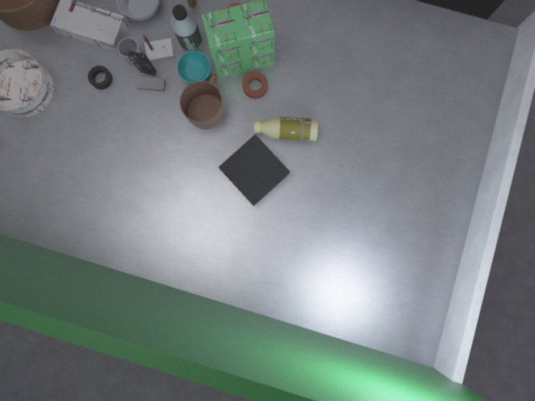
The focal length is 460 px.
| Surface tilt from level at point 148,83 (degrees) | 0 |
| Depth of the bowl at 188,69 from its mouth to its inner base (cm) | 2.1 |
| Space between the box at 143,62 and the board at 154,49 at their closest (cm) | 1.5 |
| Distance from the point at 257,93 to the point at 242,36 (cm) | 17.4 |
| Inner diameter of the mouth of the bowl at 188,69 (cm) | 7.6 |
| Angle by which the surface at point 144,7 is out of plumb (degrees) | 90 |
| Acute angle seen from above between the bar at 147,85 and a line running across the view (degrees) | 5 |
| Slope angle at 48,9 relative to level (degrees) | 88 |
